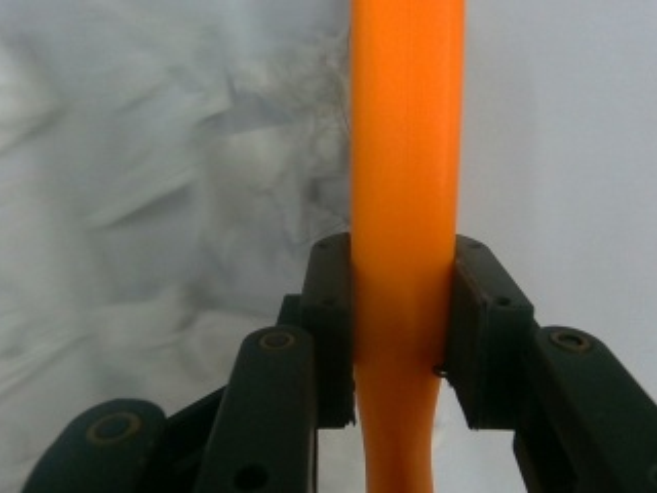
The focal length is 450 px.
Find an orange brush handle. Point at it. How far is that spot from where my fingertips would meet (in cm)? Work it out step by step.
Where the fingertips would meet: pixel (391, 272), depth ≈ 11.2 cm
Orange brush handle: pixel (407, 31), depth ≈ 8.0 cm
Forward = object depth - fingertip depth = 8.0 - 11.2 = -3.2 cm
Right of the fingertips ≈ 0.0 cm
Down from the fingertips ≈ -4.5 cm
Total distance = sqrt(forward^2 + right^2 + down^2) = sqrt((-3.2)^2 + 0.0^2 + (-4.5)^2) = 5.5 cm
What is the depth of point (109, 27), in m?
0.146
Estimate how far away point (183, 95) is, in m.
0.149
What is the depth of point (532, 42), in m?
0.163
